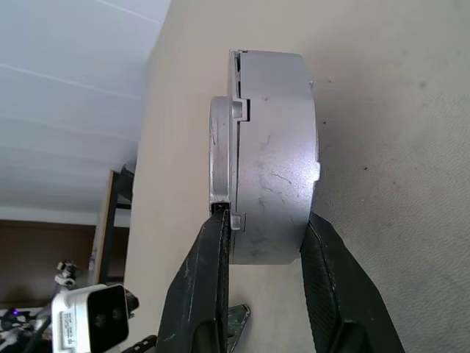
Q1. How long does the lid measure from end to end?
A1. Maybe 7.1 centimeters.

Q2. Is the breadth of the lid smaller than 2.1 centimeters? Return a boolean.
A2. false

Q3. Guess how far the lid is from the lens.
A3. About 9.2 centimeters from the camera.

